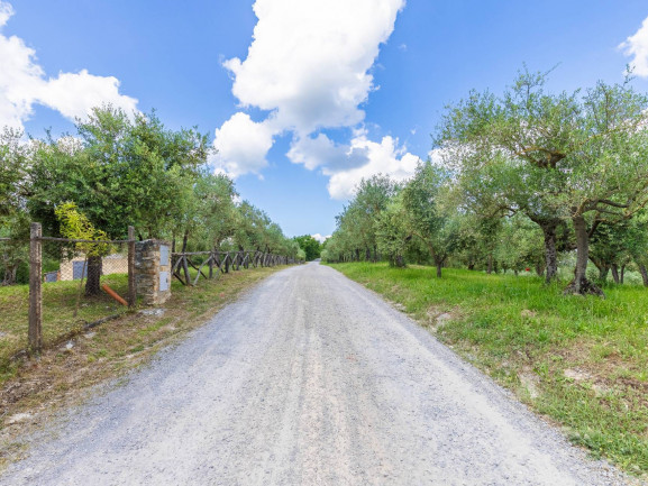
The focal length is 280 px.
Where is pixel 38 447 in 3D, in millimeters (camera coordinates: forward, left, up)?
(2887, 3044, -2182)

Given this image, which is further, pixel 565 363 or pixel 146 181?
pixel 146 181

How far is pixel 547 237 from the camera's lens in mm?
12095

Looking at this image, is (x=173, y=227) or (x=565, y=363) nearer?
(x=565, y=363)

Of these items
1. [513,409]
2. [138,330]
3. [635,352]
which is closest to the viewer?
[513,409]

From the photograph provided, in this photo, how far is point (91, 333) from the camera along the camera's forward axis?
6.30 meters

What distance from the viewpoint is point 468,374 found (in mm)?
4920

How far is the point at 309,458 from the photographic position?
2762mm

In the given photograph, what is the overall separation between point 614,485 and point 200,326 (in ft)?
25.6

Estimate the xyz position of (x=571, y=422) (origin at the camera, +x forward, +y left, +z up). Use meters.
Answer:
(3.56, -3.15, -2.30)

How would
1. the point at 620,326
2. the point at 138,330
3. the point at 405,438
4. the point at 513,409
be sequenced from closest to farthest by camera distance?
the point at 405,438
the point at 513,409
the point at 620,326
the point at 138,330

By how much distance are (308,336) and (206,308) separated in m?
4.76

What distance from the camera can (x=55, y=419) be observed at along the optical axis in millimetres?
3381

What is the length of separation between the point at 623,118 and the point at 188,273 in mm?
16668

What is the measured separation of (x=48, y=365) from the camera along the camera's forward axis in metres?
4.80

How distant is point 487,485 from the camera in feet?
8.31

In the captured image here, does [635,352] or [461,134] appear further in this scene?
[461,134]

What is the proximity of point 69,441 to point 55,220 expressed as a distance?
371 inches

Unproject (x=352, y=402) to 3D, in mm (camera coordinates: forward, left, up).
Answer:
(3823, -386, -2215)

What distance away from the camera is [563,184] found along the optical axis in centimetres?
781

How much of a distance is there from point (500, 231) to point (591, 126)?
23.3 feet

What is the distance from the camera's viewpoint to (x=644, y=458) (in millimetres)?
2928

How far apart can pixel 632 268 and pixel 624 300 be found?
21236 mm
